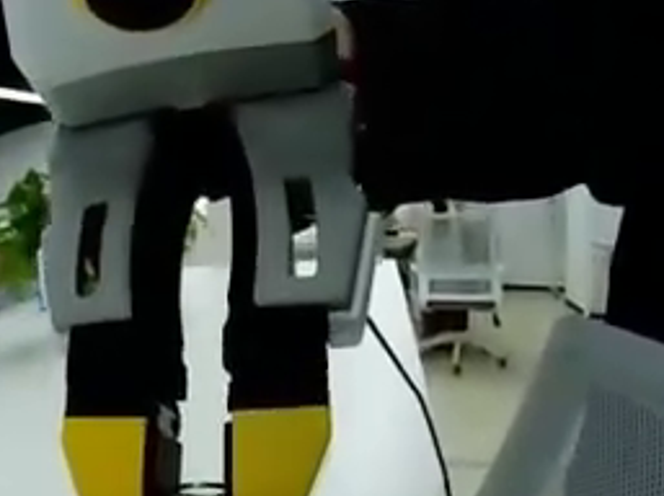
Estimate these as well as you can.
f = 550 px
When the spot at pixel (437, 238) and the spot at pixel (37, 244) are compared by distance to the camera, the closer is the spot at pixel (37, 244).
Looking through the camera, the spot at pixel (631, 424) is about 24.9 centimeters away.
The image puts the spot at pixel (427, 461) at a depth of 45.3 centimeters.
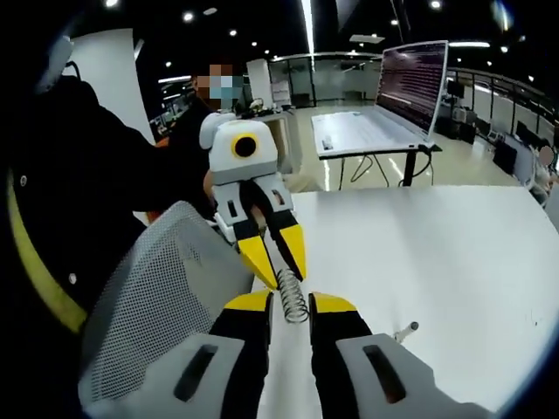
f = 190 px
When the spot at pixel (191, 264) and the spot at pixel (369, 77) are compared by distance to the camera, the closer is the spot at pixel (191, 264).
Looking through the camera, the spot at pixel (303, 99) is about 499.3 centimeters away.
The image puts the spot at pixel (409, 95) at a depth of 31.0 centimeters.
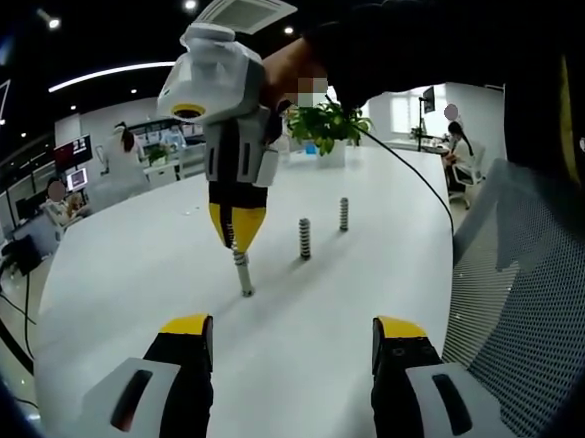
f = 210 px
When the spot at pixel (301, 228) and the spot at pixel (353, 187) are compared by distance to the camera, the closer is the spot at pixel (301, 228).
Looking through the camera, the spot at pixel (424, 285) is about 21.5 centimeters away.
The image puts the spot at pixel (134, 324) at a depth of 18.0 centimeters.
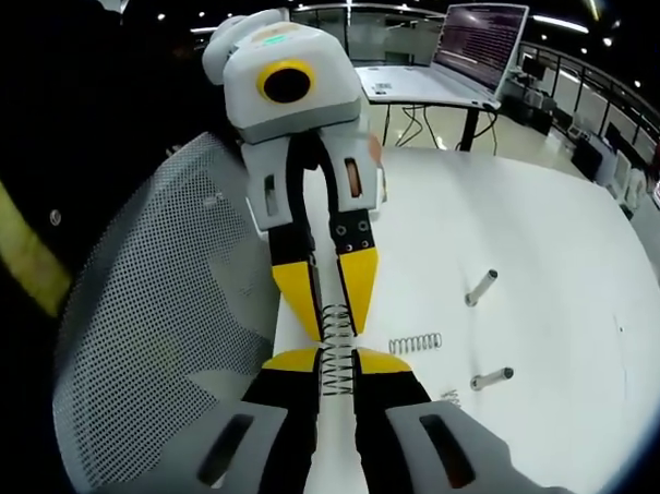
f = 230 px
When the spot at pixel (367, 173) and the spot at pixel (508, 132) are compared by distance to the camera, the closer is the spot at pixel (367, 173).
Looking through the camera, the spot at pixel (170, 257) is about 17.5 centimeters away.
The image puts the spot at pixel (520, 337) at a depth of 18.7 centimeters.
